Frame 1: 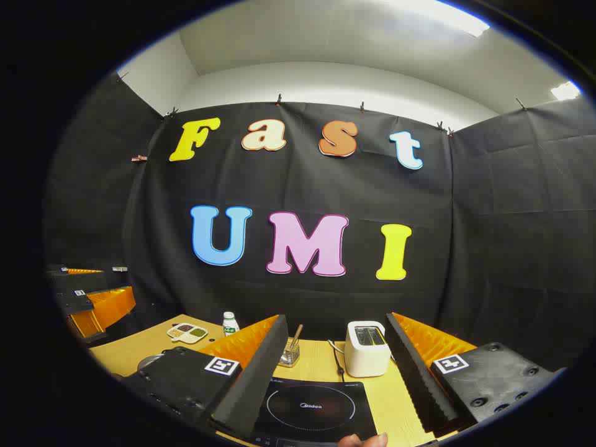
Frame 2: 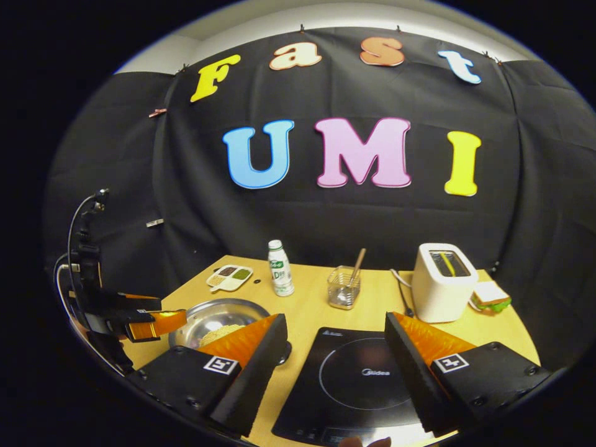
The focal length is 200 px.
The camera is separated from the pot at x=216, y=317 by 18.2 inches.
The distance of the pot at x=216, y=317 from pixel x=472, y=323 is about 27.1 inches.
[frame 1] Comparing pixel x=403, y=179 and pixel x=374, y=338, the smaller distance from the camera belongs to pixel x=374, y=338.
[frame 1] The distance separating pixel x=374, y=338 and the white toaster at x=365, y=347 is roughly 2.9 inches.
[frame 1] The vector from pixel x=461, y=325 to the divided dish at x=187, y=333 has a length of 52.1 inches.
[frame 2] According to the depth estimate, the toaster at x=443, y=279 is 13.0 inches from the camera.
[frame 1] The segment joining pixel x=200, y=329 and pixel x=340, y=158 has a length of 47.9 inches.
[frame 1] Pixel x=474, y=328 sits 21.7 inches from the camera.
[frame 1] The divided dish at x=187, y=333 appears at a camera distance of 25.9 inches.
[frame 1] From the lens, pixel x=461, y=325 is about 24.9 inches away.
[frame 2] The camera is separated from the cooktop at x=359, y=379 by 9.4 inches.
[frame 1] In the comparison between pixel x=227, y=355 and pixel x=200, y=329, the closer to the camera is pixel x=227, y=355.
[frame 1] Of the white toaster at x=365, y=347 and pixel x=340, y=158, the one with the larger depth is pixel x=340, y=158.
